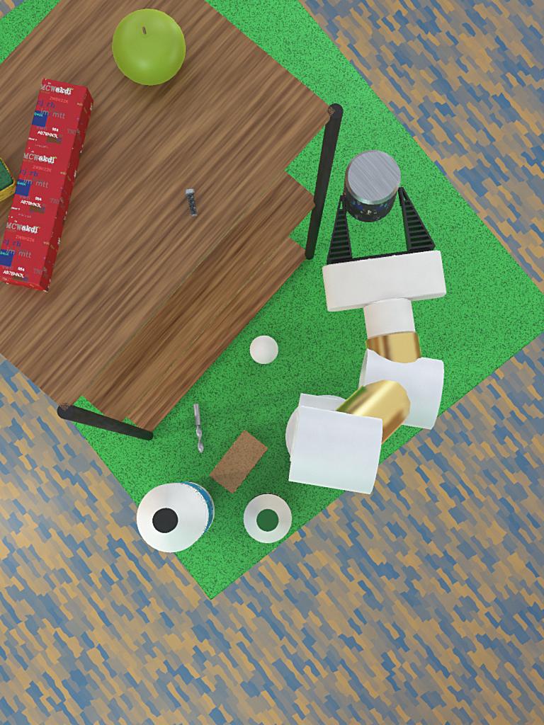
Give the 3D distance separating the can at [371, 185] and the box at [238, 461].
About 0.5 meters

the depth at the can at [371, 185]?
About 1.3 meters

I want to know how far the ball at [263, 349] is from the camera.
About 1.5 meters

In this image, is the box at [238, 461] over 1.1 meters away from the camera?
Yes

